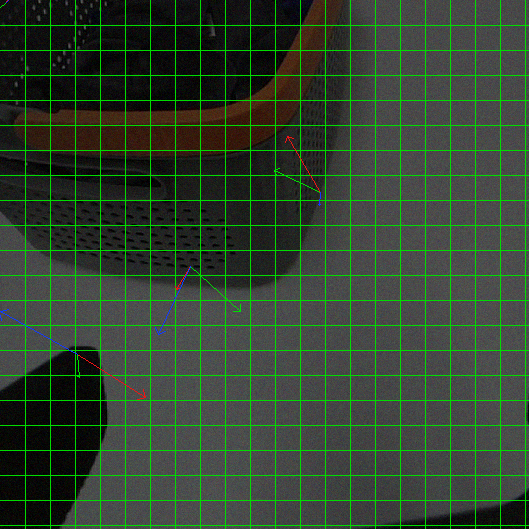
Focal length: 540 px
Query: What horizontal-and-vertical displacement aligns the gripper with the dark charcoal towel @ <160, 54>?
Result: Left by 12.8 cm / up by 5.5 cm
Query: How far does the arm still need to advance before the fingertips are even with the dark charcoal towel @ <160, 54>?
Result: 39.1 cm
